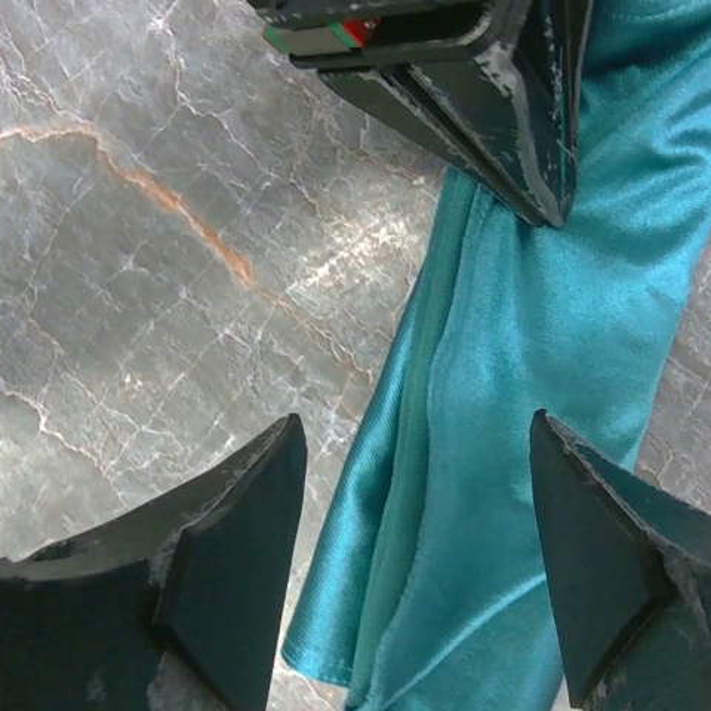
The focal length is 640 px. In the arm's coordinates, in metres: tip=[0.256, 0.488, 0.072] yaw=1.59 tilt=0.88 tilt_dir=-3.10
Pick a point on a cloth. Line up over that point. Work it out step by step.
Cloth: pixel (542, 311)
Going straight down, the gripper lands at: (421, 412)
Offset right in the image ≈ 0.038 m
Offset up in the image ≈ 0.030 m
Image right, in the arm's axes = (cos(yaw), sin(yaw)) = (cos(1.59), sin(1.59)) = (-0.019, 1.000)
Image up, in the arm's axes = (-sin(yaw), cos(yaw)) = (-1.000, -0.019)
Move = offset right × image right + offset up × image up = 0.038 × (-0.019, 1.000) + 0.030 × (-1.000, -0.019) = (-0.031, 0.037) m
Target = tip + move = (0.256, 0.488) + (-0.031, 0.037) = (0.225, 0.525) m
Distance to move = √((-0.031)² + 0.037²) = 0.048 m
Lined up before the move (within 0.02 m)? 0.048 ≥ 0.02, so no
